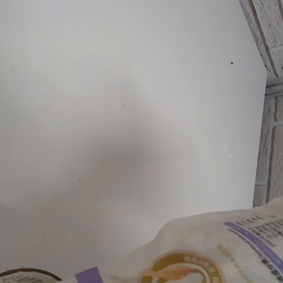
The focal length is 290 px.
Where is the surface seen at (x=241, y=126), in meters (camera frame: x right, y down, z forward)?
(0.189, -0.023, 0.628)

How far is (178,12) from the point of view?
16.91 inches

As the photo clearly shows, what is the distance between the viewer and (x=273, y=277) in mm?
156

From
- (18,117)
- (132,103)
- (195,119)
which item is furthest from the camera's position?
(195,119)

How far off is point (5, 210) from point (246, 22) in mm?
633

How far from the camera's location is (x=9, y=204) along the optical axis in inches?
7.64

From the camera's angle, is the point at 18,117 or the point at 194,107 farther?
the point at 194,107

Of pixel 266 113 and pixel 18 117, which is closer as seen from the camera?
pixel 18 117

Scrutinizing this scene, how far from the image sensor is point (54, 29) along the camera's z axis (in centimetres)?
24.3

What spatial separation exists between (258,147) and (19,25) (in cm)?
62.0

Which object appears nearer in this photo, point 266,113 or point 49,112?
point 49,112

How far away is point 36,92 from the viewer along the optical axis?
22.3 centimetres

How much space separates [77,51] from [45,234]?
152mm

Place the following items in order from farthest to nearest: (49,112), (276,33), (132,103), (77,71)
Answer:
(276,33), (132,103), (77,71), (49,112)

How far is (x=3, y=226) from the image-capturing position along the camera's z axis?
189 mm

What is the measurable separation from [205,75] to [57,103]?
31.0cm

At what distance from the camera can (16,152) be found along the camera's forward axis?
203 millimetres

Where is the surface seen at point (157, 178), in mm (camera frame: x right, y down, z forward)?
(17, 43, 361)

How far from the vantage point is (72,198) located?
24.4 centimetres

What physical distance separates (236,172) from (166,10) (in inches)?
12.68

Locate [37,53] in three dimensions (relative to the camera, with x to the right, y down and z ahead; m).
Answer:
(-0.082, -0.064, 0.227)

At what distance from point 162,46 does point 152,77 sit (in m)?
0.05

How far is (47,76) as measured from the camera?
0.762 feet
